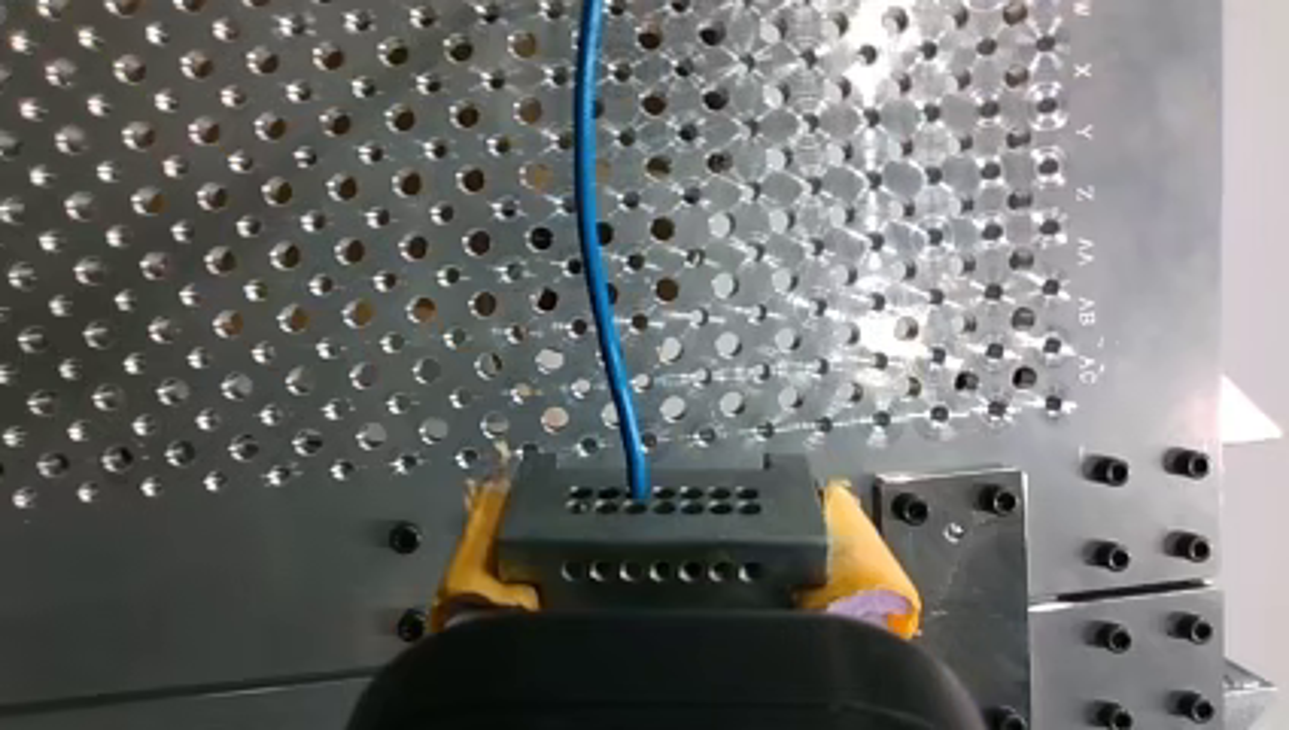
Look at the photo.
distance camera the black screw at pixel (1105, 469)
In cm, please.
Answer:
about 31.6cm
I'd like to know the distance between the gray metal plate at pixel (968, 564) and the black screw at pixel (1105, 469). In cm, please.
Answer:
about 5.7cm
